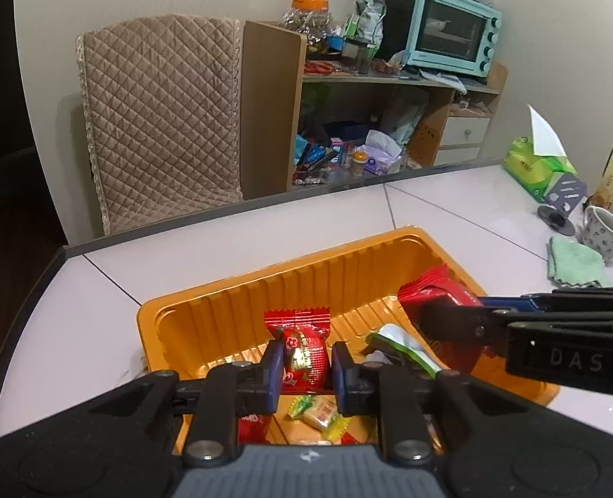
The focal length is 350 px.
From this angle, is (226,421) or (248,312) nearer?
(226,421)

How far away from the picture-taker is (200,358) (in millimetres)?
277

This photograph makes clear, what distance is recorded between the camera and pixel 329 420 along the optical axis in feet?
0.799

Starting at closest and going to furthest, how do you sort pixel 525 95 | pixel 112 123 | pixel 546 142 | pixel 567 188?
pixel 567 188 < pixel 546 142 < pixel 112 123 < pixel 525 95

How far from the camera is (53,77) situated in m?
0.786

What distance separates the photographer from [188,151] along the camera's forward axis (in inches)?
37.27

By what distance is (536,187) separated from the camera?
584 millimetres

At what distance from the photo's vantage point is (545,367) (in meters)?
0.096

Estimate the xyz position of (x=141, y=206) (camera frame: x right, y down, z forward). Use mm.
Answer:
(-491, -131, 969)

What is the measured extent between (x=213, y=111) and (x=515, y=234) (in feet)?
2.661

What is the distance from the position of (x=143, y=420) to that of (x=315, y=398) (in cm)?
20.9

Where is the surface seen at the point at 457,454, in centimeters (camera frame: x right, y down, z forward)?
(2.8, 3.8, 5.3)

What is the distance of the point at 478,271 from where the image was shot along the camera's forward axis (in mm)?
413

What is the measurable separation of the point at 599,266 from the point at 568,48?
93.4 cm

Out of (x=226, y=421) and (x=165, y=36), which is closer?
(x=226, y=421)

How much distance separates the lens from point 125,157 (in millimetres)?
859

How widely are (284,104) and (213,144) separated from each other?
0.793 feet

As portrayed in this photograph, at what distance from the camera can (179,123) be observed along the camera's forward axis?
2.911 ft

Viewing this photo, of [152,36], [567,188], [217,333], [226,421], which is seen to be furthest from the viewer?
[152,36]

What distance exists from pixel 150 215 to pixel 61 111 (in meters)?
0.485

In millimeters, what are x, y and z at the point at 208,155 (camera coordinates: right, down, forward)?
(-286, -277, 984)

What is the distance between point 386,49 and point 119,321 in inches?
45.66

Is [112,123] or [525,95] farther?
[525,95]
